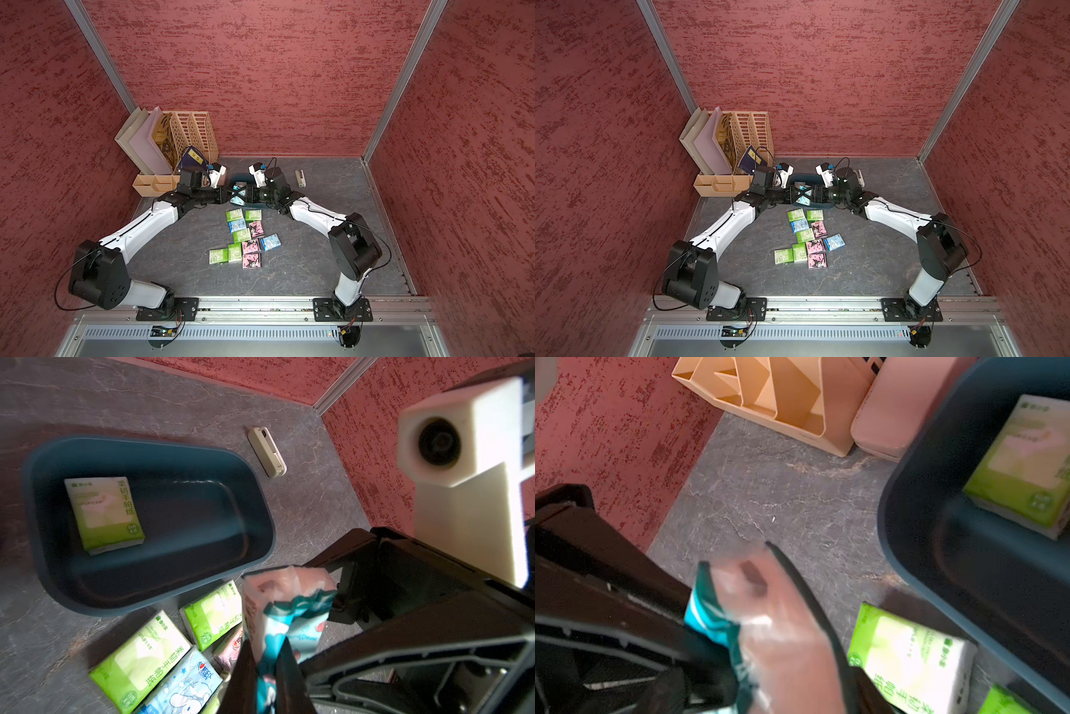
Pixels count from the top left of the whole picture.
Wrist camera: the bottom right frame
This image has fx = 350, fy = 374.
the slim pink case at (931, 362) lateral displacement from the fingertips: Right by 14.7 centimeters.
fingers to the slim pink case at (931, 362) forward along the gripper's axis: 24.8 centimeters.
